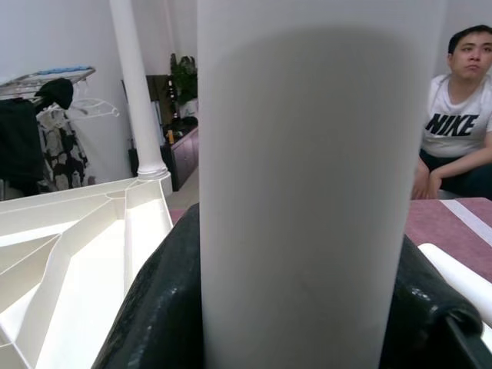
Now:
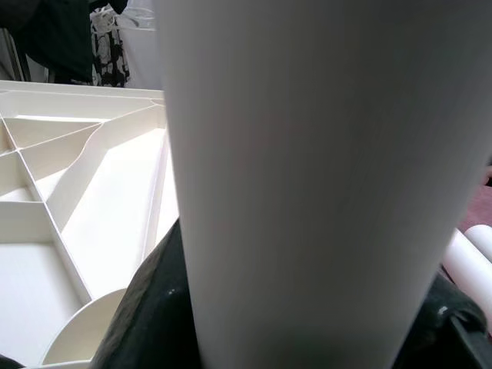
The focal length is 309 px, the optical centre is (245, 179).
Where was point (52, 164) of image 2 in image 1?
[15, 292]
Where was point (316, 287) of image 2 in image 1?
out of view
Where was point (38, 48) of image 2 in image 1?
out of view
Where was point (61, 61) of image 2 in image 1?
[14, 168]
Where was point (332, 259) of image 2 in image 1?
out of view
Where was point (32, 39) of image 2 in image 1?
out of view
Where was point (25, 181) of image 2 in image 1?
out of view
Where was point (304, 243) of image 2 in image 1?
out of view
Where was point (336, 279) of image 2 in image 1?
out of view
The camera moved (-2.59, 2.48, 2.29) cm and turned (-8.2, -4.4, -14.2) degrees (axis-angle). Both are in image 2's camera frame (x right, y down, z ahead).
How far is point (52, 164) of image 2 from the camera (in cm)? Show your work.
Match in image 1: (15, 292)
Lens distortion: small
Without the rotation = (15, 292) rotated by (8.2, 4.4, 14.2) degrees = (42, 189)
Shift in y = 189 - 164 = 25 px
Pixels from centre = 189 - 179 = 10 px
Depth = (focal length * move down - pixels from centre * move ahead) / shift = (309 * 2.48 - 10 * 2.29) / 25 = (766.32 - 22.9) / 25 = 743.42 / 25 = 29.7 cm
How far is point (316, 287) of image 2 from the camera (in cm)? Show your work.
Match in image 1: out of view, so can't triangulate
Estimated depth ~ 5.0 cm
